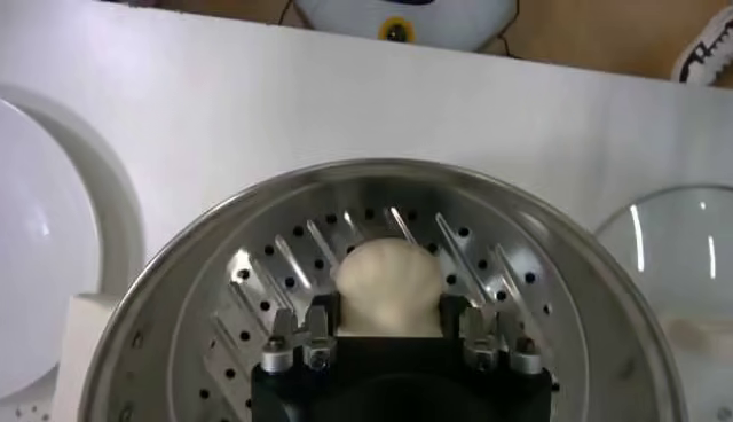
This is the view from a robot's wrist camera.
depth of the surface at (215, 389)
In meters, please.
around 0.25 m
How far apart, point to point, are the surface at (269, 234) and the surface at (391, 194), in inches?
around 3 in
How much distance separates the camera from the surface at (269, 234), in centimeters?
around 25 cm
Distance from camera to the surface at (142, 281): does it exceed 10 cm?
yes
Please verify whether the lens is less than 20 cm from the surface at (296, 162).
no
